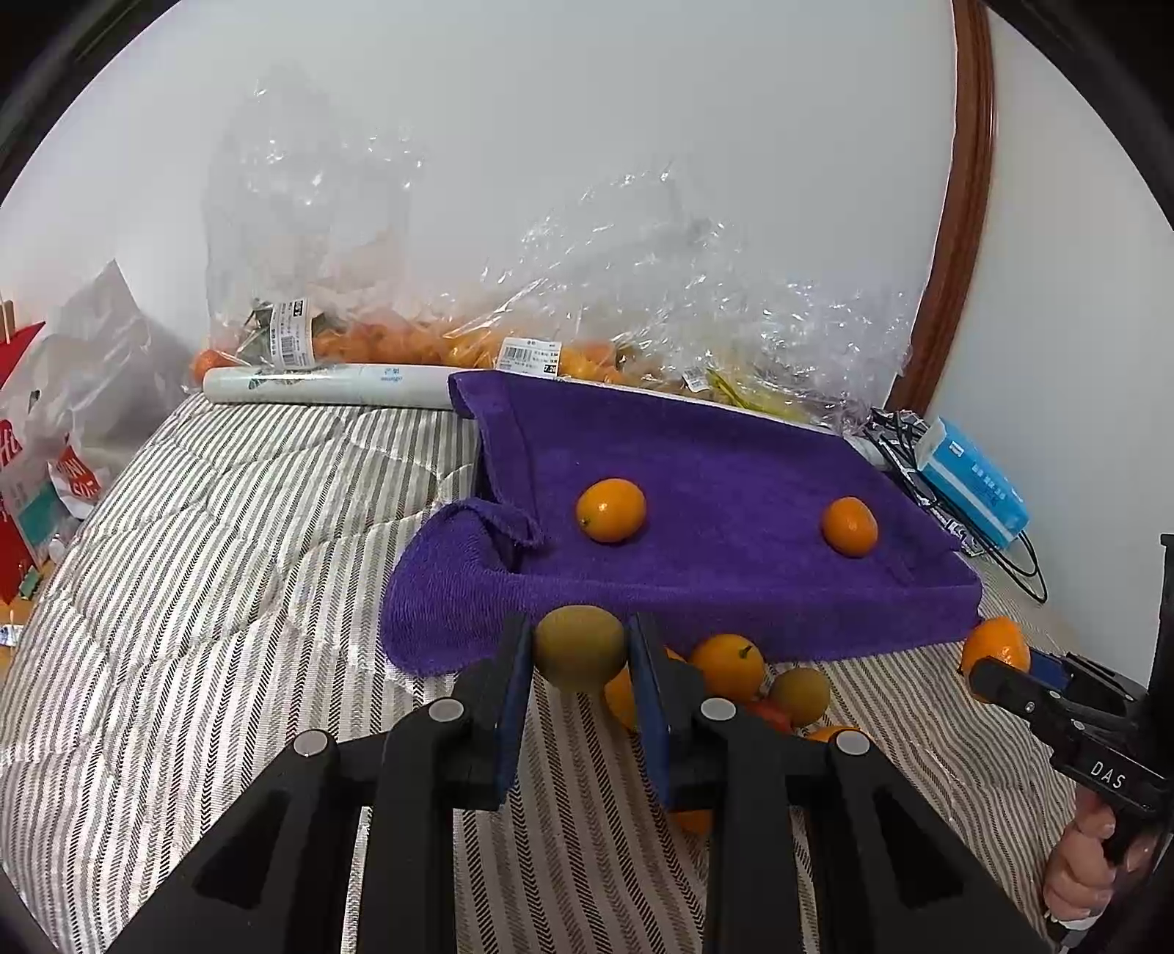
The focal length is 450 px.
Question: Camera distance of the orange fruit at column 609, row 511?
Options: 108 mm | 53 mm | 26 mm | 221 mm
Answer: 221 mm

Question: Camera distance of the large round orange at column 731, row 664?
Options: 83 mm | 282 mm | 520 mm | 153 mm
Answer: 153 mm

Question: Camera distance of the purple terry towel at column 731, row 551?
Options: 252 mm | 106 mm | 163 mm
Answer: 252 mm

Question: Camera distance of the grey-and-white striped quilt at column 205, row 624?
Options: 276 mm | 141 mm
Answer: 141 mm

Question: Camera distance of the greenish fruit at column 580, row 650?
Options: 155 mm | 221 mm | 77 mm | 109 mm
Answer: 109 mm

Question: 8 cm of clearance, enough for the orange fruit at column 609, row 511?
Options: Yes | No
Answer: Yes

